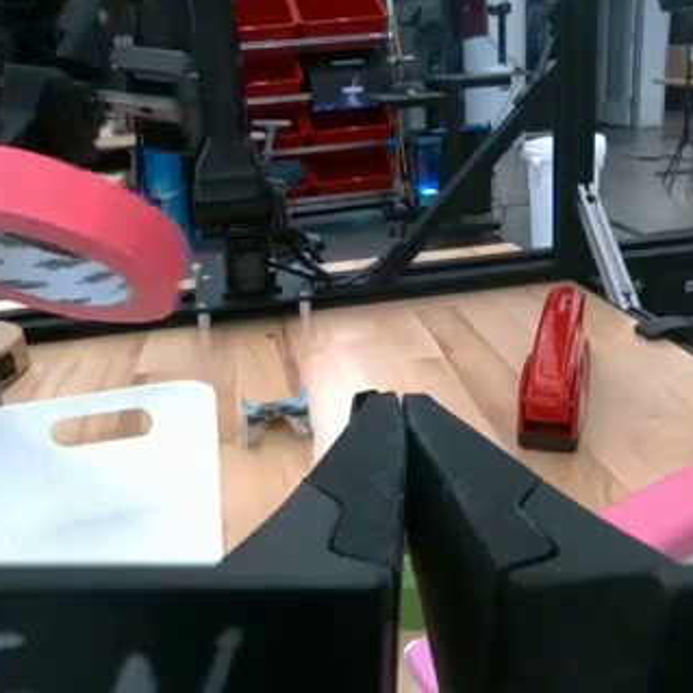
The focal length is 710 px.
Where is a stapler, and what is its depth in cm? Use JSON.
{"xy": [559, 359], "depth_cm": 48.7}
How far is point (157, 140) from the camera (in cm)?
36.1
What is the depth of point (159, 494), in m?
0.420
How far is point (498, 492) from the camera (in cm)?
7.1
